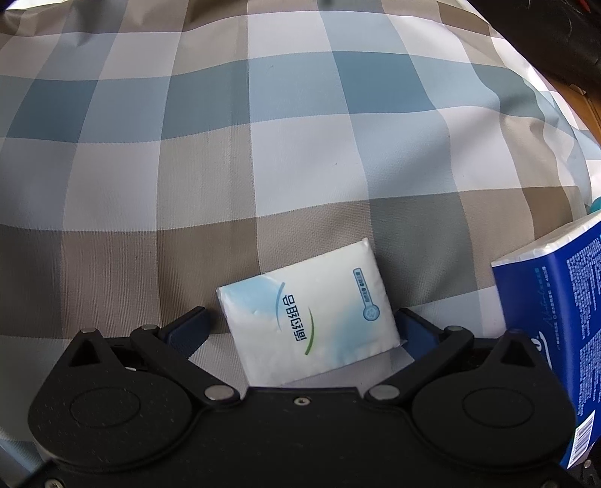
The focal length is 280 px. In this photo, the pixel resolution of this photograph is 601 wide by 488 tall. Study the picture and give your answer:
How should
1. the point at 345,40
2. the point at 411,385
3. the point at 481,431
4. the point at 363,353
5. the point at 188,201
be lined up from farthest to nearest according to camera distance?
the point at 345,40 → the point at 188,201 → the point at 363,353 → the point at 411,385 → the point at 481,431

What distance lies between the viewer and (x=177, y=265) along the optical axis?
0.479ft

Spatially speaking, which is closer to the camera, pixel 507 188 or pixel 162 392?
pixel 162 392

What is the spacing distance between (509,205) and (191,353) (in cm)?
20.8

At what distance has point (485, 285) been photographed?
0.474 ft

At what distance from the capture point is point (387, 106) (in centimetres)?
16.4

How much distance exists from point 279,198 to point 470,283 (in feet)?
0.402

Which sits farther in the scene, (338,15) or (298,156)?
(338,15)

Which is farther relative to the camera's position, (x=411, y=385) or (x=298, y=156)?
(x=298, y=156)

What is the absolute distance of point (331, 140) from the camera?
0.159m

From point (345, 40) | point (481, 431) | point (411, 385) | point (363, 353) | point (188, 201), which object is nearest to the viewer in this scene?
point (481, 431)

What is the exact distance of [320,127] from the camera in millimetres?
161

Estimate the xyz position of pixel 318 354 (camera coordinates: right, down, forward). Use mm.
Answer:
(7, 47, 114)

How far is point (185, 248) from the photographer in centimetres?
14.8

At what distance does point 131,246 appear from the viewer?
0.142m

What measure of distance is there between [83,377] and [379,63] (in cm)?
23.9

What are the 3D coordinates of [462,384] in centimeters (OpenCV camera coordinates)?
(4.2, 3.7, 5.8)

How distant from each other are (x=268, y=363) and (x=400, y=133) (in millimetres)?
149

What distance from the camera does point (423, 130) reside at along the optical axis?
158 mm

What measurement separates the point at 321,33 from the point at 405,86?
0.080m

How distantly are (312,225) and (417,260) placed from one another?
0.062 meters

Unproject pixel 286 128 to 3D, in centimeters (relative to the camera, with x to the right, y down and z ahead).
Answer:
(-1.1, -7.1, 16.1)

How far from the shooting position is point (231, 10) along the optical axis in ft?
0.596
